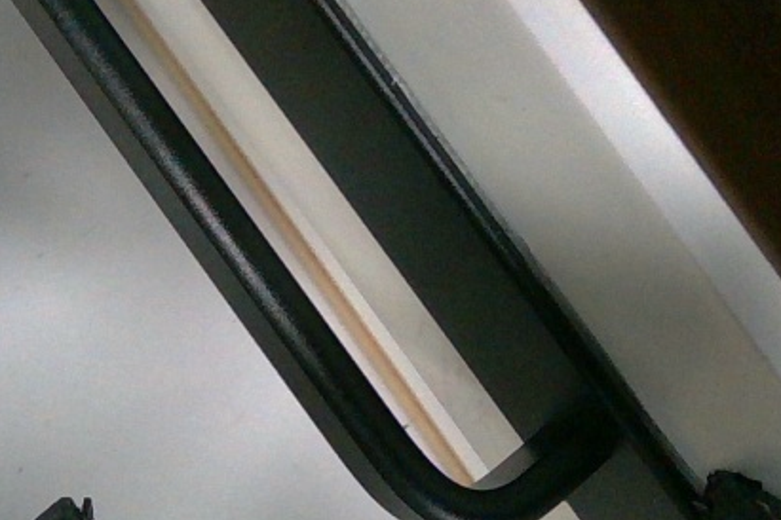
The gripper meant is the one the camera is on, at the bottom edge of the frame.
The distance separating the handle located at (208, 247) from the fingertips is 39 millimetres.
